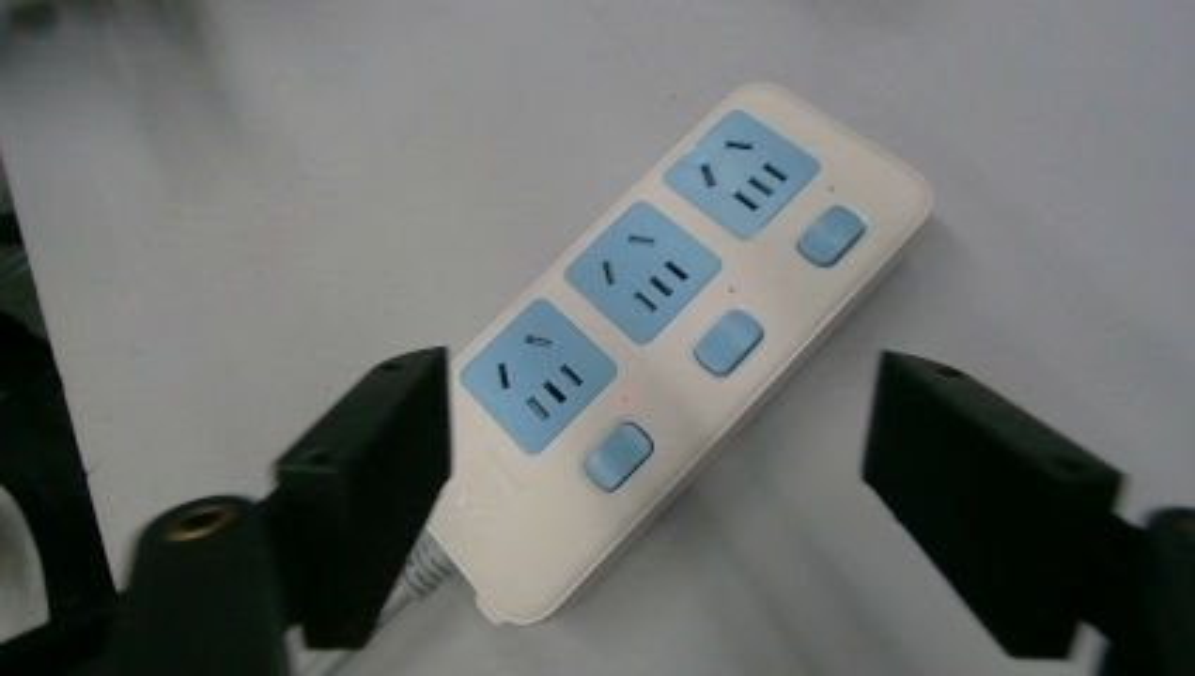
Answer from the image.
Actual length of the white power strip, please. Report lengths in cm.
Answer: 16.3 cm
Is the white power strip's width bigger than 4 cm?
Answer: yes
